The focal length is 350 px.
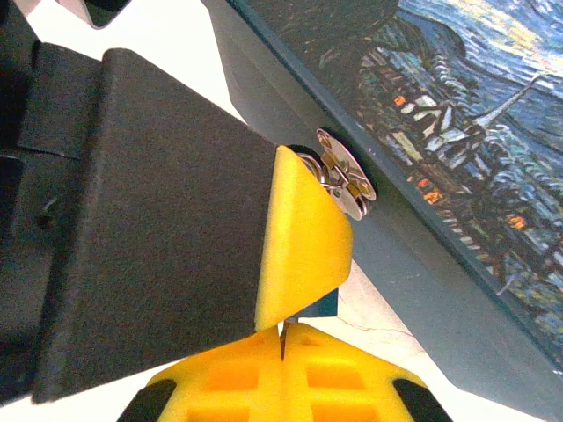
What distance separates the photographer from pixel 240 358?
7.3cm

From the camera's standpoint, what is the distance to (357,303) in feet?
0.538

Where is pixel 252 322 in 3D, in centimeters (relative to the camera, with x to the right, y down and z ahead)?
(-0.4, 2.0, 6.2)

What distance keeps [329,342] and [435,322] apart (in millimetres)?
61

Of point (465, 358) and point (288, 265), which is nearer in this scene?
point (288, 265)

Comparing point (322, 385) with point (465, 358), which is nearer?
point (322, 385)

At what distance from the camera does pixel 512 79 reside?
9.4cm

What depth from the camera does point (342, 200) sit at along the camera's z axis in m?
0.099

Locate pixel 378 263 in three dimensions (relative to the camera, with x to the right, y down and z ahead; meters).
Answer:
(0.040, 0.020, 0.135)

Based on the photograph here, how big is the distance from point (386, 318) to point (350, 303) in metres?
0.018

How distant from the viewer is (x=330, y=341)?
0.259 feet

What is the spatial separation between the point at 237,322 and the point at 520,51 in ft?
0.342

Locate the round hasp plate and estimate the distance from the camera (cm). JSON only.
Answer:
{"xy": [343, 171], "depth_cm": 9.4}

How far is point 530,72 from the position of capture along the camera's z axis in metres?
0.094

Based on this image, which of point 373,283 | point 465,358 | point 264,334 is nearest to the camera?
point 264,334

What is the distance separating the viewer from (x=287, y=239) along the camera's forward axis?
6.3cm

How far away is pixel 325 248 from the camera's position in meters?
0.076

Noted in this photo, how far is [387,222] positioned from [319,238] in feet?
0.126

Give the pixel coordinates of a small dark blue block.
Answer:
(321, 304)
